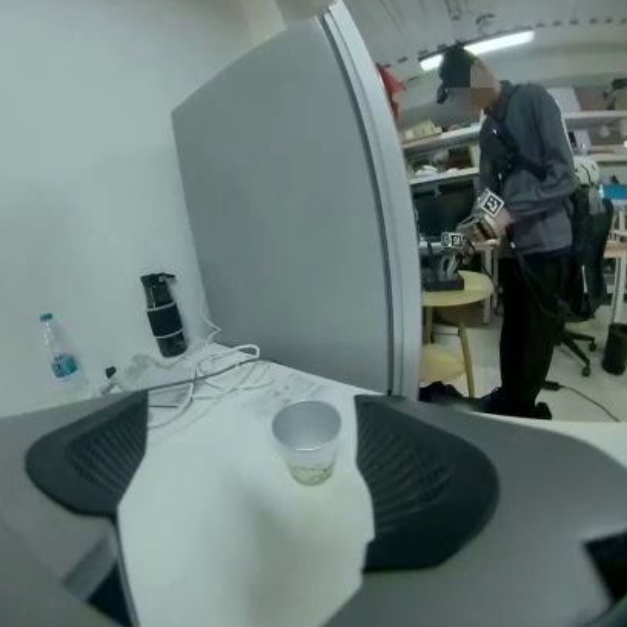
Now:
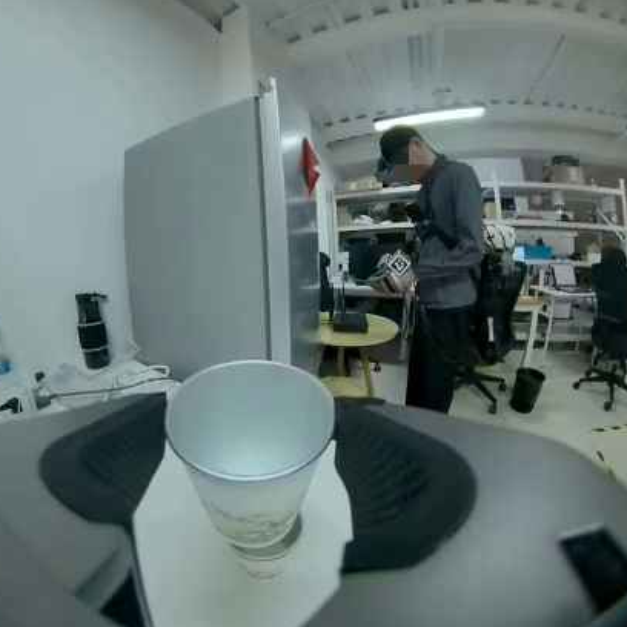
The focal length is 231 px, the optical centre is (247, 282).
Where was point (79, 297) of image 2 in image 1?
[144, 279]
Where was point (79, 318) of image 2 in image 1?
[147, 302]
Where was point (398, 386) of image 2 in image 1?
[488, 352]
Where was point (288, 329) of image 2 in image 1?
[417, 281]
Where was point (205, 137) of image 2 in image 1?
[267, 69]
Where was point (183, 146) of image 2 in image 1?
[242, 86]
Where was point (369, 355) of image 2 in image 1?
[453, 320]
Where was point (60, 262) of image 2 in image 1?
[119, 244]
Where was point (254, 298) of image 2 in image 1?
[365, 248]
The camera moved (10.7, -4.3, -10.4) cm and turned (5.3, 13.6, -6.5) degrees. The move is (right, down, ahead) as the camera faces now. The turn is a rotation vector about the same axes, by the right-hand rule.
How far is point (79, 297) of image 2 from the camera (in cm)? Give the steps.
Same point in image 1: (144, 279)
Lens distortion: too large to triangulate
Depth by eye ≈ 67.1 cm
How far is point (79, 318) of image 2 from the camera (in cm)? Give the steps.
Same point in image 1: (147, 302)
Lens distortion: too large to triangulate
Depth by eye ≈ 68.2 cm
